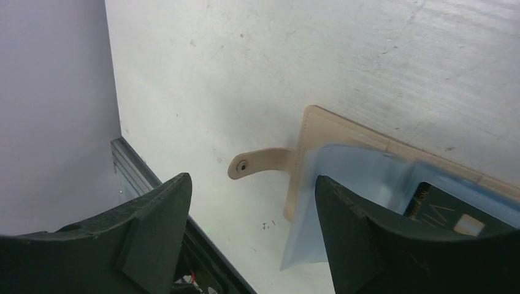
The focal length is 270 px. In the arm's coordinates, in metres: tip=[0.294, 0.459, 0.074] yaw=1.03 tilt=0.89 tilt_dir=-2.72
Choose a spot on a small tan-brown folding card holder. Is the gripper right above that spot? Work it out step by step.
Small tan-brown folding card holder: pixel (327, 128)
Spot straight below the gripper: (315, 147)
Offset right in the picture ≈ 0.009 m
Offset up in the picture ≈ 0.017 m
Picture right, in the arm's axes = (cos(yaw), sin(yaw)) = (cos(1.03), sin(1.03)) = (0.515, 0.857)
Picture up, in the arm's axes = (-sin(yaw), cos(yaw)) = (-0.857, 0.515)
Move = offset right × picture right + offset up × picture up = 0.009 × (0.515, 0.857) + 0.017 × (-0.857, 0.515) = (-0.010, 0.016) m
New position = tip + move = (0.294, 0.459) + (-0.010, 0.016) = (0.284, 0.475) m
Distance to move = √((-0.010)² + 0.016²) = 0.019 m
Lined up (within 0.02 m)? 0.019 < 0.02, so yes
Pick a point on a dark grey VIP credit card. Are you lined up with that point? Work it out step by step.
Dark grey VIP credit card: pixel (436, 208)
Spot straight below the gripper: (315, 147)
Offset right in the picture ≈ 0.081 m
Offset up in the picture ≈ -0.004 m
Picture right, in the arm's axes = (cos(yaw), sin(yaw)) = (cos(1.03), sin(1.03)) = (0.515, 0.857)
Picture up, in the arm's axes = (-sin(yaw), cos(yaw)) = (-0.857, 0.515)
Move = offset right × picture right + offset up × picture up = 0.081 × (0.515, 0.857) + (-0.004) × (-0.857, 0.515) = (0.045, 0.067) m
New position = tip + move = (0.294, 0.459) + (0.045, 0.067) = (0.339, 0.526) m
Distance to move = √(0.045² + 0.067²) = 0.081 m
Lined up (within 0.02 m)? 0.081 ≥ 0.02, so no
